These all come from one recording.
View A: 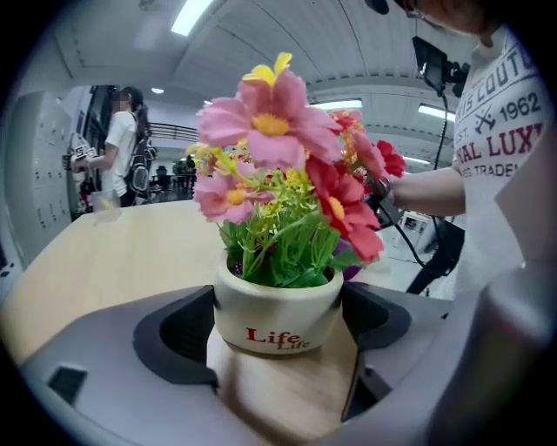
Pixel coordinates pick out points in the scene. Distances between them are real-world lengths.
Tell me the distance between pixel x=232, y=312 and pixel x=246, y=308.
Around 0.015 meters
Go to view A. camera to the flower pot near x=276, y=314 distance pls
Around 0.075 meters
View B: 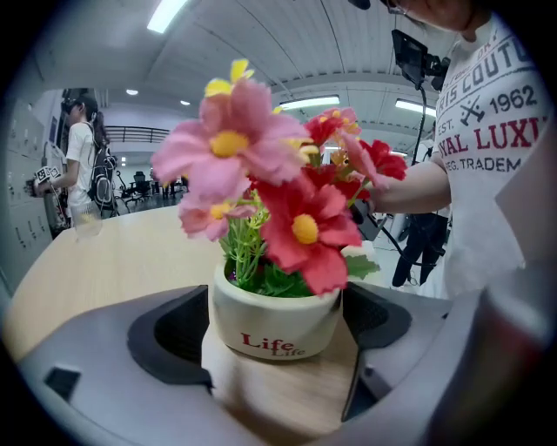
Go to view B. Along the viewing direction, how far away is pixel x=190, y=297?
Around 0.072 meters
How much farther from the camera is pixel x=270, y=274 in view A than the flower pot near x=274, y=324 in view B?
0.022 meters
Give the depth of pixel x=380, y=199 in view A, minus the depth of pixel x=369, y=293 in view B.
0.104 meters
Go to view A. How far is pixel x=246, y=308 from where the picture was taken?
Around 0.077 meters
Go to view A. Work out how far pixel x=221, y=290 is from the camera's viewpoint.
Around 0.086 meters
